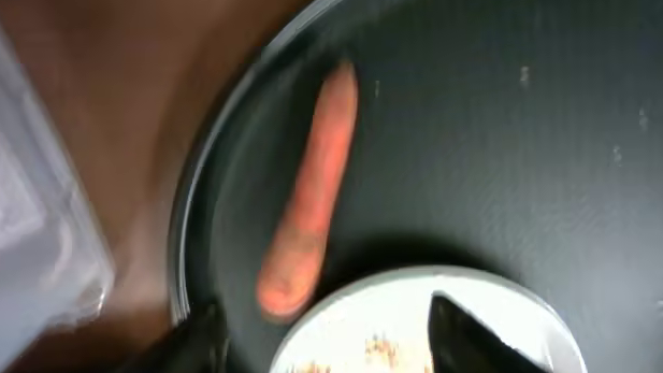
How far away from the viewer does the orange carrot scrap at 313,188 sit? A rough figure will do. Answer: roughly 0.17 metres
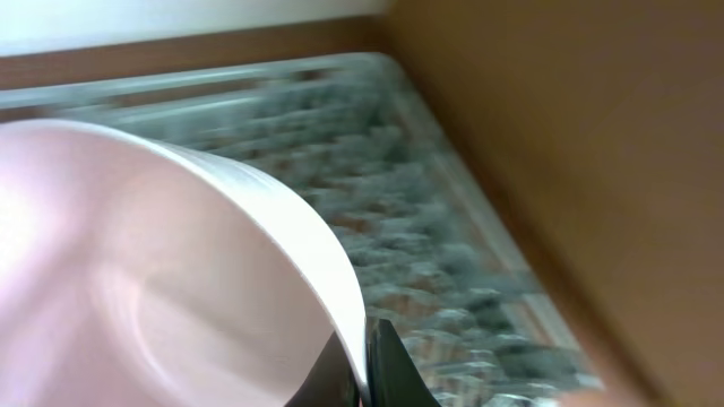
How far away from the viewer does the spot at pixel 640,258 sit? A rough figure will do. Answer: roughly 0.48 metres
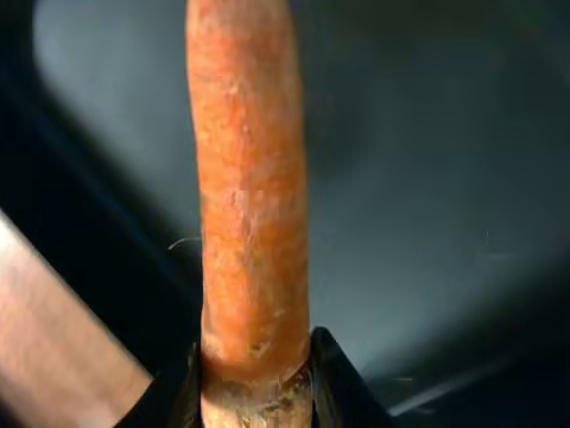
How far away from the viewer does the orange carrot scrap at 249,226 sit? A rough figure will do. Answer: roughly 0.07 metres
